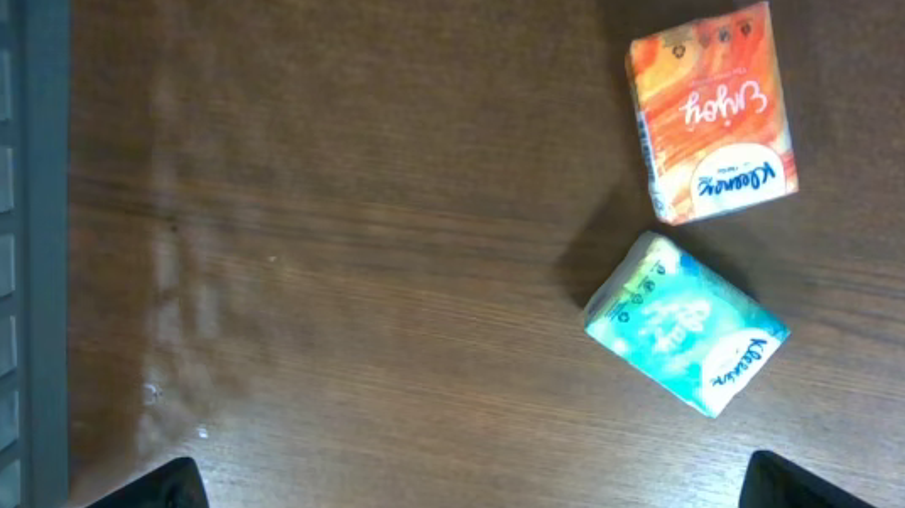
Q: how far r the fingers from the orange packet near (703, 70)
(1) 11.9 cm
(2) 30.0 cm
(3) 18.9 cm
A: 3
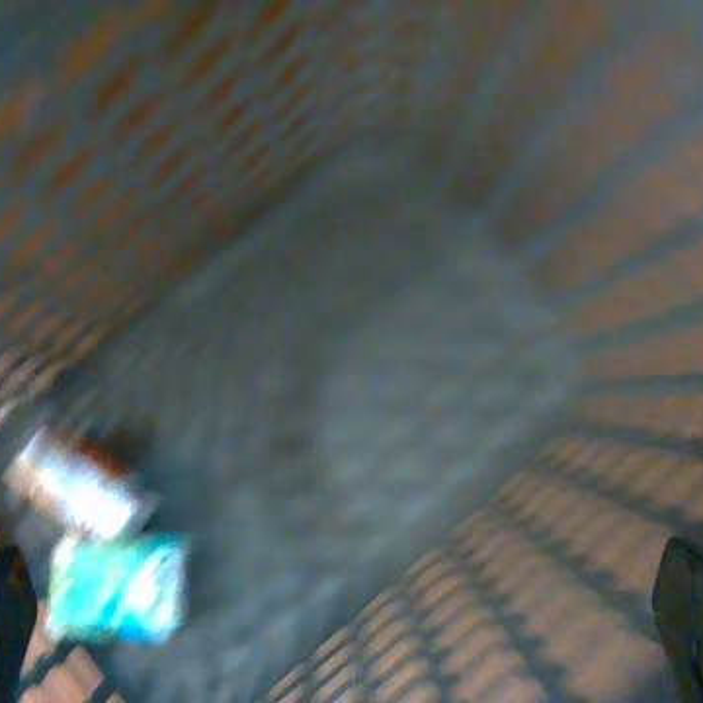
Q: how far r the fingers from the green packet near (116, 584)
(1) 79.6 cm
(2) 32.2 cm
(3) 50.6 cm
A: 2
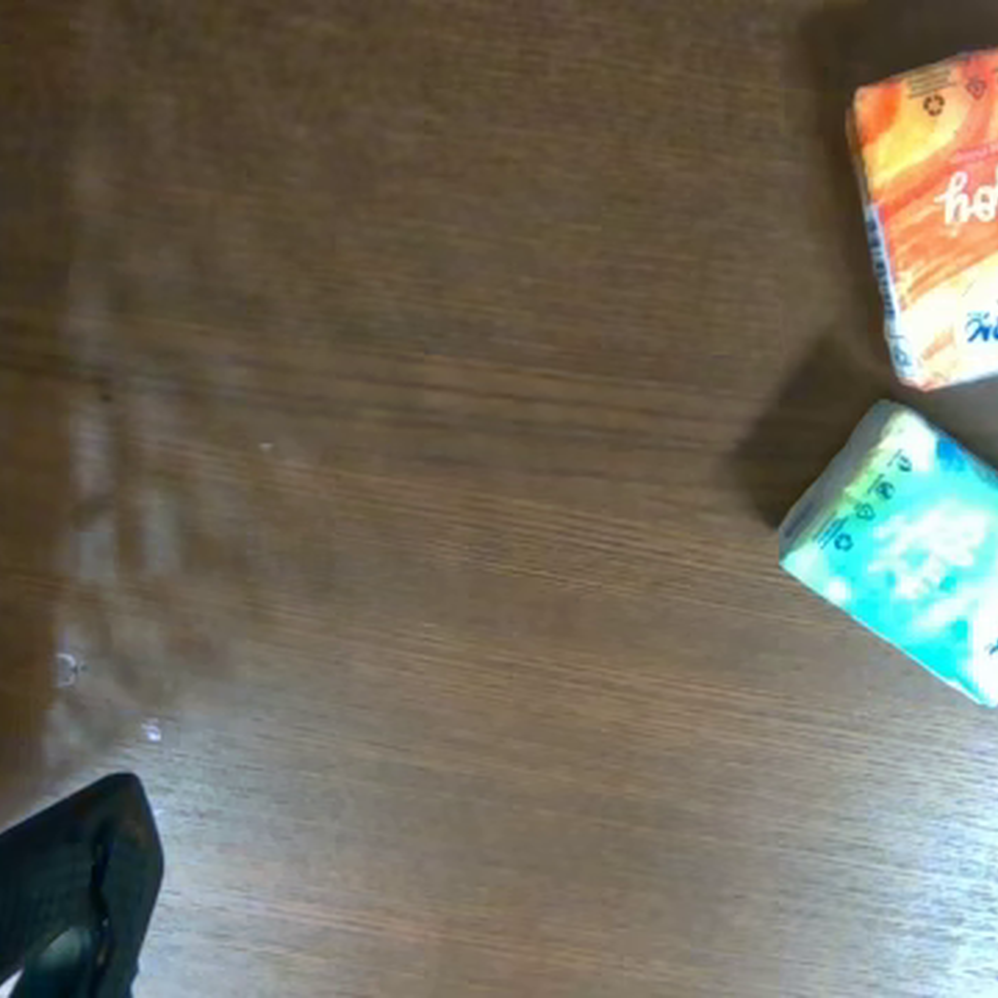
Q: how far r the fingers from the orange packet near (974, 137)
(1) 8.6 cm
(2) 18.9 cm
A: 2
